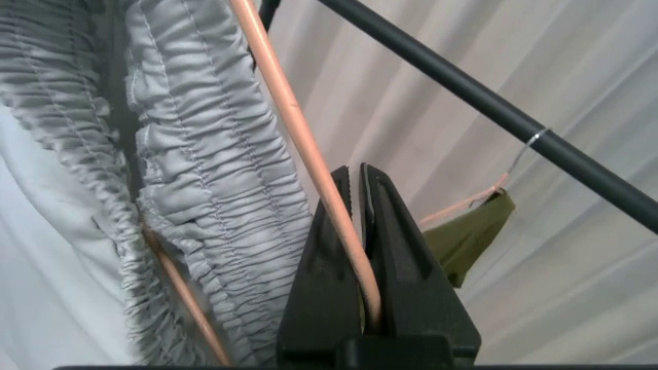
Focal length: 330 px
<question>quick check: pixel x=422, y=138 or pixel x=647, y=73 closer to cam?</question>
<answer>pixel x=647, y=73</answer>
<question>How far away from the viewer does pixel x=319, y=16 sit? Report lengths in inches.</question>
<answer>45.1 in</answer>
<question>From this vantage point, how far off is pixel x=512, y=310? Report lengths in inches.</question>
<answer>45.4 in</answer>
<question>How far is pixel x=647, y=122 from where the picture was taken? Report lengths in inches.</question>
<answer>31.6 in</answer>
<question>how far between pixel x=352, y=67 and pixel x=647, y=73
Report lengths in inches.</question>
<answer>31.0 in</answer>
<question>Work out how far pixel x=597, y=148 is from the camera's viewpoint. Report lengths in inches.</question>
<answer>34.2 in</answer>
